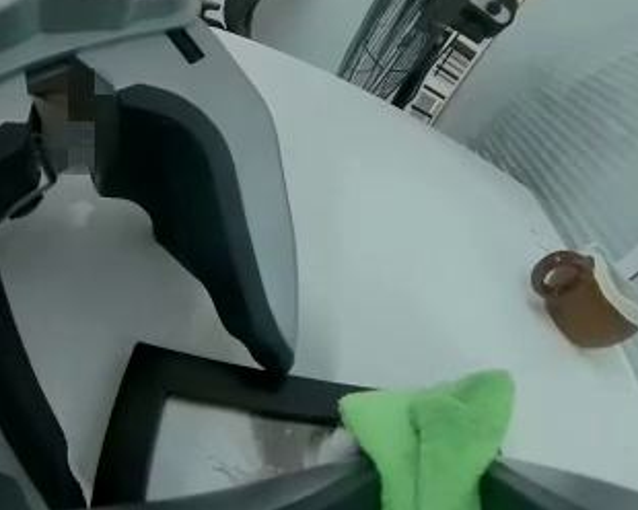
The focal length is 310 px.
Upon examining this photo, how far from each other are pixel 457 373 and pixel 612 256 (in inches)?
14.80

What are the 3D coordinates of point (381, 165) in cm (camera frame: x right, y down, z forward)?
(5.6, -8.7, 29.7)

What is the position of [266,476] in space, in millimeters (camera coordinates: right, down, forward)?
(-22, 70, 90)

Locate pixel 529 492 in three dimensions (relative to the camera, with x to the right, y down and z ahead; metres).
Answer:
(0.046, 0.057, 0.048)

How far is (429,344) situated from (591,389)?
0.561 ft

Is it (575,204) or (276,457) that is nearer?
(276,457)

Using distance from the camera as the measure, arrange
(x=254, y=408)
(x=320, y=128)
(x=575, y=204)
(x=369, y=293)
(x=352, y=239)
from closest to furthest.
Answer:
(x=254, y=408), (x=369, y=293), (x=352, y=239), (x=320, y=128), (x=575, y=204)

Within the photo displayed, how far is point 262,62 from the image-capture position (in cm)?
38.5

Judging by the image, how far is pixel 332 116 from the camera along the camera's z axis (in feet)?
1.108

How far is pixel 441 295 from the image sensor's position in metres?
0.193

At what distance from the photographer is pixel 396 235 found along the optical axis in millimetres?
222

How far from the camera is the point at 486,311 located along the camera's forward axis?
198 mm

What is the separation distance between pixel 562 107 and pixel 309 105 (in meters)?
0.573

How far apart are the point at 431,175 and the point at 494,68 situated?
91.9 cm

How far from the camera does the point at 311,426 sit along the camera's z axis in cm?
10.5

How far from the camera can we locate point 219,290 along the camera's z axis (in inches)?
4.27

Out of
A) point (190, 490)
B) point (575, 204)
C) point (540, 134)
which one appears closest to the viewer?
point (190, 490)

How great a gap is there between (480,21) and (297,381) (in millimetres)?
787

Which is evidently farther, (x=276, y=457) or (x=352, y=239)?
(x=352, y=239)

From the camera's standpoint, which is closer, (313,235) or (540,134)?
(313,235)

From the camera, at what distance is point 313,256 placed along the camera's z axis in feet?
0.591

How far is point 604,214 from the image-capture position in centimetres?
34.7
